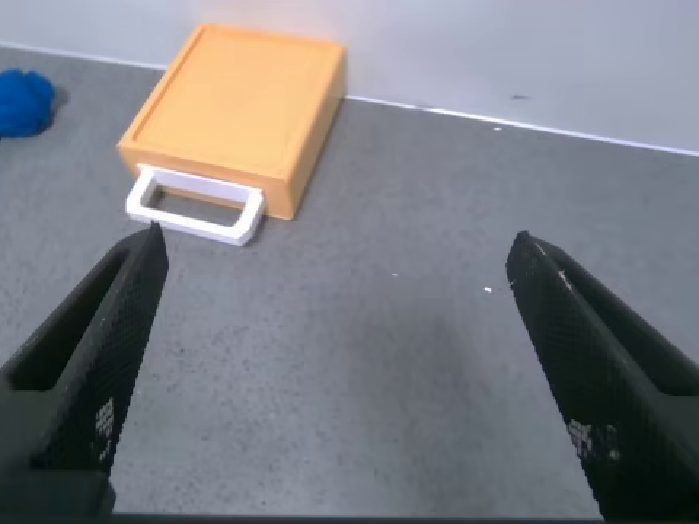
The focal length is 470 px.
How far away does pixel (484,169) sit from the point where this was shot in centimetres? Round it. Say it as you would aloud. Answer: Fifty-seven centimetres.
What's the straight distance from pixel (40,294) over to pixel (48,28) in centimetres? Round it. Say it as you would aloud. Answer: Forty-three centimetres.
Please tell me the depth of pixel (427,120) as seen from the camera. Give it in centimetres. Round it. Say it as you would aloud. Answer: Sixty centimetres.
Pixel (48,28) and pixel (166,201): which one is nearer to the camera? Answer: Pixel (166,201).
Pixel (45,217) vs pixel (273,395), which is nearer the lens? Answer: Pixel (273,395).
How far would I have to move to get from pixel (273,395) to pixel (484,169) in a straight line in centimetres? Round it. Say it as you would aloud. Answer: Thirty-five centimetres.
In three-dimensional space, how far apart are pixel (427,120) and pixel (166,201) in centimetres? Round it. Say it as you would aloud. Answer: Thirty-four centimetres.
